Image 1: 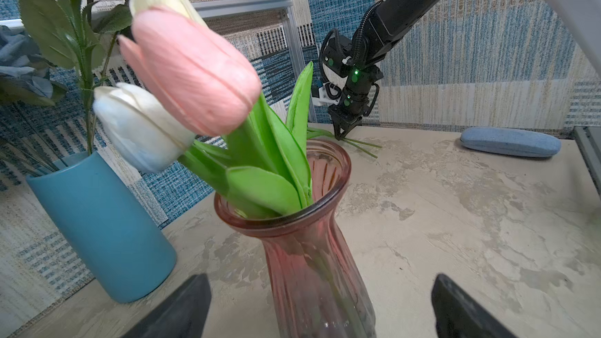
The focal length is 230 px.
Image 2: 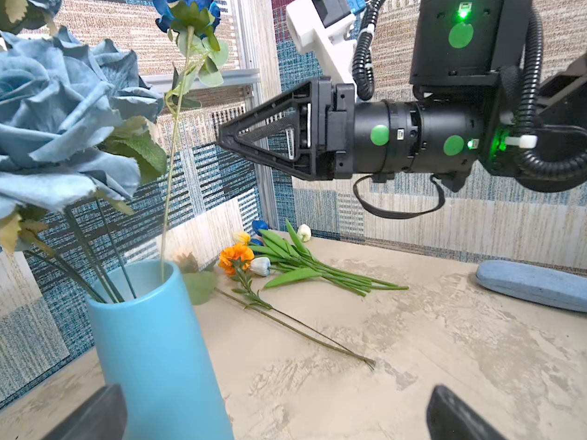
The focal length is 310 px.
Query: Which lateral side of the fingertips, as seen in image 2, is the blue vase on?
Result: left
